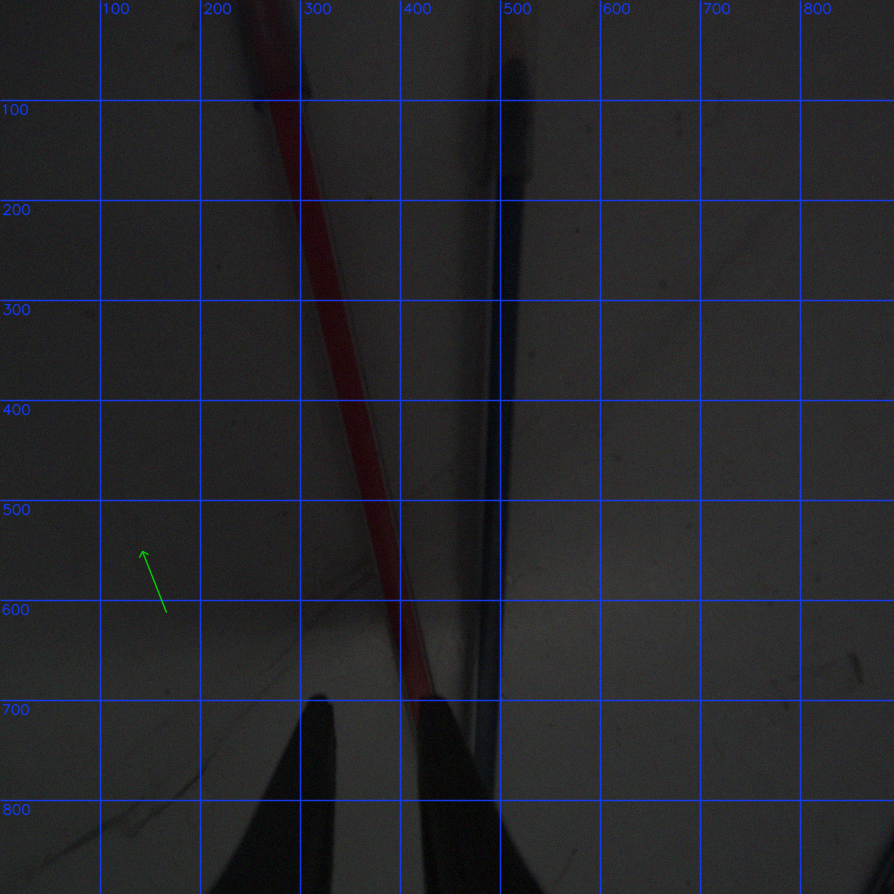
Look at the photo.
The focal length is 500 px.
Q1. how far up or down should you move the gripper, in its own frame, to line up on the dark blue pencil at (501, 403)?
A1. Target offset 1.9 inches up.

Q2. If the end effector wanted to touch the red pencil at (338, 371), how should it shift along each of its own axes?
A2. 0.4 inches to the left, 2.1 inches up and 1.3 inches forward, gripper frame.

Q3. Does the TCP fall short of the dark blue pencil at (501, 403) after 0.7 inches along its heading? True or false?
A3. True.

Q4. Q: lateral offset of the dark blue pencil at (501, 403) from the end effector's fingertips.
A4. Best guess: 0.9 inches to the right.

